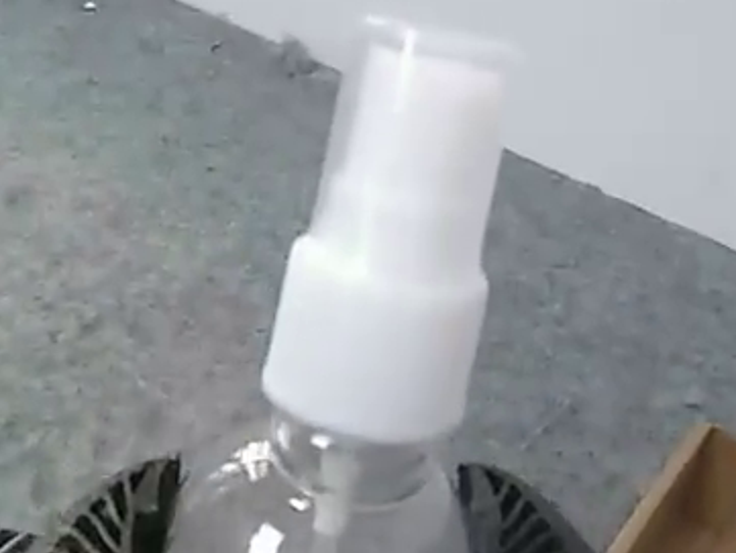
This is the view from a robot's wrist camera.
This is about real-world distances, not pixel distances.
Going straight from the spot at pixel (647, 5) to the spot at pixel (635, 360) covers 22 centimetres.
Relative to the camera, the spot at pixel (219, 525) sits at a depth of 11 centimetres.
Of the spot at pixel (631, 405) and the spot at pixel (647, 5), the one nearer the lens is the spot at pixel (631, 405).
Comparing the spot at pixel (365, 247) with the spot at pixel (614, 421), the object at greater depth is the spot at pixel (614, 421).
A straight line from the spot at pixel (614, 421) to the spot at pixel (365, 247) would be 40 centimetres long.
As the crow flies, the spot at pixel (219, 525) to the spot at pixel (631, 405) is 40 centimetres.
